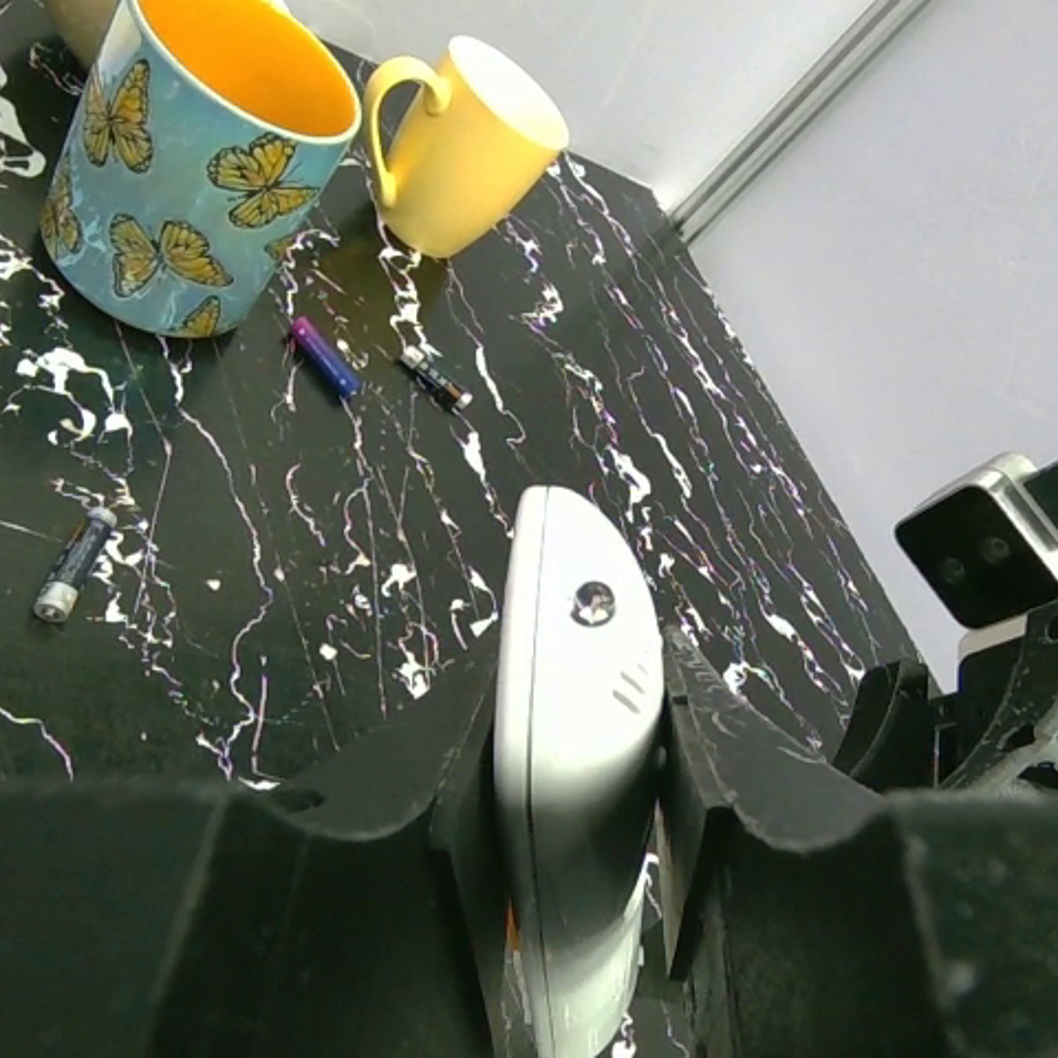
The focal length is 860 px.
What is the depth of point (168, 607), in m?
0.298
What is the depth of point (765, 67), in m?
0.775
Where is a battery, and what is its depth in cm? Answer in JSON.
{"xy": [56, 600], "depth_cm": 26.5}
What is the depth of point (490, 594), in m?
0.405
